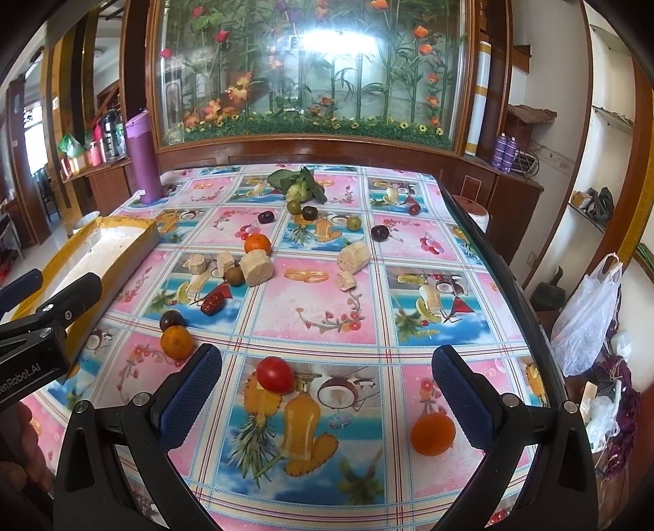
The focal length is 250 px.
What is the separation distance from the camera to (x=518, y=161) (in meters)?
1.025

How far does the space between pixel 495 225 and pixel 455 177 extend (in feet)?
1.220

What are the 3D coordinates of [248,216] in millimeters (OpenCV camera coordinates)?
(-134, -99, 420)

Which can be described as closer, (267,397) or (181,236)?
(267,397)

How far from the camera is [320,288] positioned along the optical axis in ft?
0.955

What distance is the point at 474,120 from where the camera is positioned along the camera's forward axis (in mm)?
1113

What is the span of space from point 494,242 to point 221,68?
1872 millimetres

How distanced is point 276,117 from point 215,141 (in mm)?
361

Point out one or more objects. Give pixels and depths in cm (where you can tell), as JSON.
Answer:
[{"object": "white plastic bag", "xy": [588, 323]}, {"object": "red tomato", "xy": [277, 375], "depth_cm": 18.1}]

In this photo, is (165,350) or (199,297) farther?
(199,297)

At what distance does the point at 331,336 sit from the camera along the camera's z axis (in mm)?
240

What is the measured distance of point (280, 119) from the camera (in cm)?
116.1

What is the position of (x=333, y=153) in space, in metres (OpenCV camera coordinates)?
(0.043, -0.621, 1.209)

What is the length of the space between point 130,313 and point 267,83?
131.1 cm

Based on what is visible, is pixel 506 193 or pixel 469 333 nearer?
pixel 469 333

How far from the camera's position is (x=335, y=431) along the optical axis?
16.7 cm

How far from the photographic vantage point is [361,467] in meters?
0.143

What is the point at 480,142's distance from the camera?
47.09 inches
